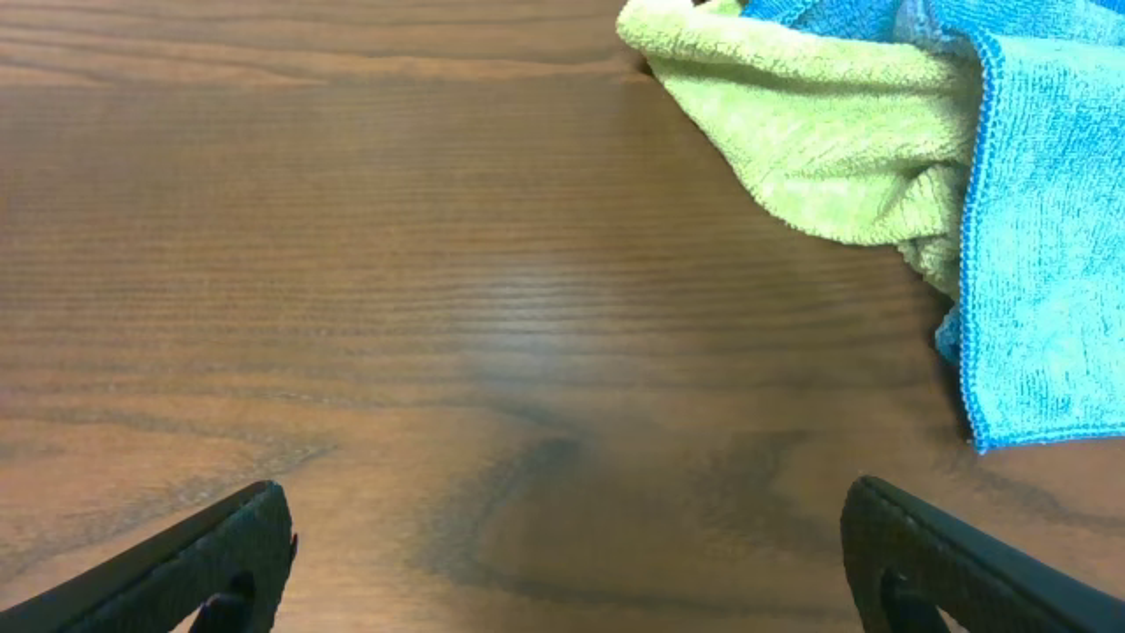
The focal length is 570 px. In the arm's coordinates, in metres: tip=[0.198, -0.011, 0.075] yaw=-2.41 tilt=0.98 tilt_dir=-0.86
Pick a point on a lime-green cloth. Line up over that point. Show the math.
Lime-green cloth: at (837, 116)
Where the gripper would land: (550, 584)
Gap right in the image ≈ 0.108 m
Gap up in the image ≈ 0.159 m
Image right, in the arm's axes = (cos(yaw), sin(yaw)) = (cos(-2.41), sin(-2.41)) = (-0.744, -0.668)
Image up, in the arm's axes = (-sin(yaw), cos(yaw)) = (0.668, -0.744)
Move = gap right * image right + gap up * image up = 0.108 * (-0.744, -0.668) + 0.159 * (0.668, -0.744) = (0.026, -0.190) m
Goal = tip + move = (0.198, -0.011) + (0.026, -0.190) = (0.224, -0.201) m
Distance to move = sqrt(0.026^2 + (-0.190)^2) = 0.192 m
Lined up already (within 0.02 m)? 0.192 >= 0.02, so no
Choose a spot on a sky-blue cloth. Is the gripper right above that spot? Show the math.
Sky-blue cloth: at (1032, 331)
Where the gripper would land: (550, 584)
Gap right in the image ≈ 0.164 m
Gap up in the image ≈ 0.077 m
Image right, in the arm's axes = (cos(yaw), sin(yaw)) = (cos(-2.41), sin(-2.41)) = (-0.744, -0.668)
Image up, in the arm's axes = (-sin(yaw), cos(yaw)) = (0.668, -0.744)
Move = gap right * image right + gap up * image up = 0.164 * (-0.744, -0.668) + 0.077 * (0.668, -0.744) = (-0.071, -0.167) m
Goal = tip + move = (0.198, -0.011) + (-0.071, -0.167) = (0.127, -0.178) m
Distance to move = sqrt((-0.071)^2 + (-0.167)^2) = 0.181 m
Lined up (within 0.02 m)? 0.181 >= 0.02, so no
